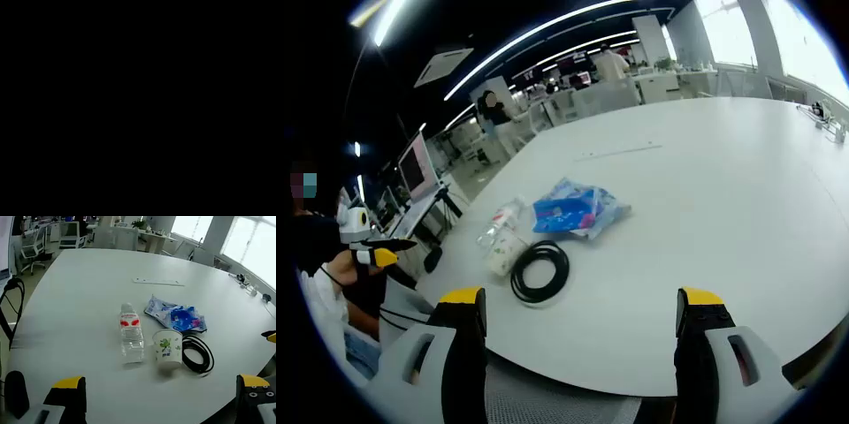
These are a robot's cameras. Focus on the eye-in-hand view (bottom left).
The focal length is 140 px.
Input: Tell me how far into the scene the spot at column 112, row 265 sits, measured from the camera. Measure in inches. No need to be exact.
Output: Around 28 inches.
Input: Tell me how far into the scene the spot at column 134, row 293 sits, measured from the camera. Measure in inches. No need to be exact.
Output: Around 21 inches.
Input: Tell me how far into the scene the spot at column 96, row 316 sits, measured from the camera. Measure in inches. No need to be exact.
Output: Around 15 inches.
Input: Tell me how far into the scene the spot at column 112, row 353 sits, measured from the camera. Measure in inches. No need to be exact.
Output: Around 12 inches.
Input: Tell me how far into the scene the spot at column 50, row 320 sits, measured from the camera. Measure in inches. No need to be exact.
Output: Around 13 inches.
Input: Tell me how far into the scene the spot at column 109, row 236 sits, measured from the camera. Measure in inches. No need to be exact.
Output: Around 43 inches.
